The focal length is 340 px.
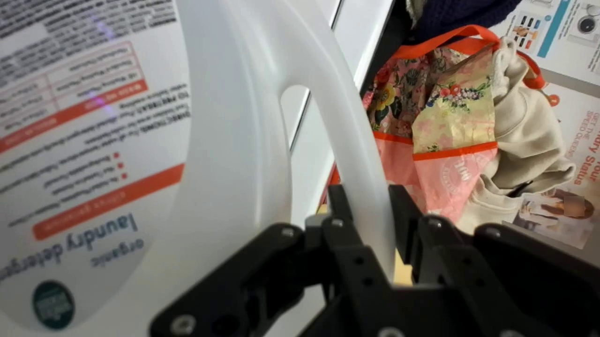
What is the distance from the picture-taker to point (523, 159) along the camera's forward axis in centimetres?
52.5

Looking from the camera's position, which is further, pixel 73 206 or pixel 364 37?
pixel 364 37

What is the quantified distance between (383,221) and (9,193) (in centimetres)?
17.2

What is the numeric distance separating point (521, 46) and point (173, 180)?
1083 millimetres

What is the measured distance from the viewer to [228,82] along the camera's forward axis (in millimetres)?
161

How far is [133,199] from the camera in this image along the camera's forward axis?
16.0 centimetres

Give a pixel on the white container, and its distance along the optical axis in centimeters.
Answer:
[234, 155], 16.1 centimeters

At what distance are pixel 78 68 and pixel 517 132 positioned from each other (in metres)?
0.534

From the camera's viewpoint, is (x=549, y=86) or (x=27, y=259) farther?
(x=549, y=86)

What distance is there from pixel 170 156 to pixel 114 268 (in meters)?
0.058

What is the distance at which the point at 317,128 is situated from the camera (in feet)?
0.948

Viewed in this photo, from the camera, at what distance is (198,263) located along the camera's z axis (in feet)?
0.529

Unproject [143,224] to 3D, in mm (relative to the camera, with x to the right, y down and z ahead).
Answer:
(-74, 26, 160)

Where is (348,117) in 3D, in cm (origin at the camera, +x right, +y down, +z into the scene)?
(2.1, -2.4, 16.2)

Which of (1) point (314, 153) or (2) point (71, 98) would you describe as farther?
(1) point (314, 153)

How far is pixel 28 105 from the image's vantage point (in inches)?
6.28

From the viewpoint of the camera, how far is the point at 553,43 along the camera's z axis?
93.4cm

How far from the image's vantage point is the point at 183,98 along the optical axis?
0.530 ft
